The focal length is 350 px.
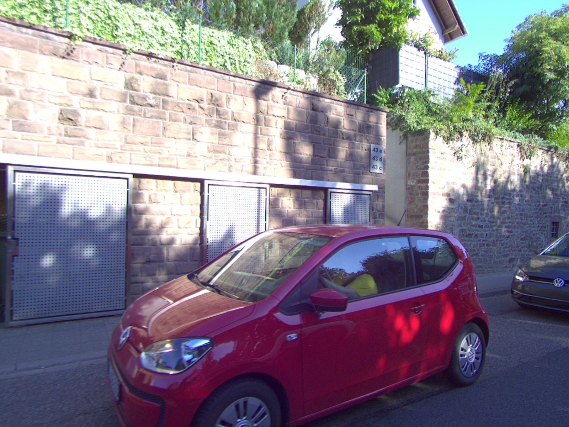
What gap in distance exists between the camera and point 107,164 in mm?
4953

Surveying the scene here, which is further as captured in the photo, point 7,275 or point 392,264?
point 7,275

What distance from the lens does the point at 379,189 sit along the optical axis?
8096 mm

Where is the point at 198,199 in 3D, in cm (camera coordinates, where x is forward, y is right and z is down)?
(582, -145, -22)

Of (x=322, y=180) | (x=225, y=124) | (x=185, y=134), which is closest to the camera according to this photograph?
(x=185, y=134)

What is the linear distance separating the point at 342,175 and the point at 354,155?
57 centimetres

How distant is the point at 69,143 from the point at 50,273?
174 cm

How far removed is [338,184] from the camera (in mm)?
7369

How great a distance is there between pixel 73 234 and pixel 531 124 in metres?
14.0

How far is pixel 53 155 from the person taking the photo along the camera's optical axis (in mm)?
4608

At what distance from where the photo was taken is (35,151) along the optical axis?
4583mm

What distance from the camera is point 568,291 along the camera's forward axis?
5.50 meters

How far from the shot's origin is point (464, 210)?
965 centimetres

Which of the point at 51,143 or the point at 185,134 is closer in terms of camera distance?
the point at 51,143

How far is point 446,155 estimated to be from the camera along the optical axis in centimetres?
930

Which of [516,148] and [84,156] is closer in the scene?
[84,156]

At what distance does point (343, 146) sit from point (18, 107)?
222 inches

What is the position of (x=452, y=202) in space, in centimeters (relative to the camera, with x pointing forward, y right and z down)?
(939, 443, -28)

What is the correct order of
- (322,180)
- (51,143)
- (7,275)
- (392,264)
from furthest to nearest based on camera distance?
(322,180) > (51,143) > (7,275) > (392,264)

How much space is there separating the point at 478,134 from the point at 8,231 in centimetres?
1047

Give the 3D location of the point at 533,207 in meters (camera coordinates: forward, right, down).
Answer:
(11.67, 8.09, -0.18)

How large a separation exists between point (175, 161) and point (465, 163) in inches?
304

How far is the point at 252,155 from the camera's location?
6.36 metres
